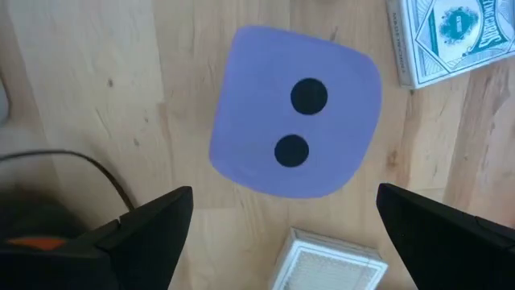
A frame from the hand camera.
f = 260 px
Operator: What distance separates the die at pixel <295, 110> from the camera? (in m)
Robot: approx. 0.120 m
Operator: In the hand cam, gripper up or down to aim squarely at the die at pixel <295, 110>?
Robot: up
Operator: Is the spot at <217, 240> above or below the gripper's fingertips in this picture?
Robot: below
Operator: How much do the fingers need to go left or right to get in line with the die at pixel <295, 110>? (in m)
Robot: 0.006 m right
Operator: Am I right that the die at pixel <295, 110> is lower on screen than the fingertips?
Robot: no
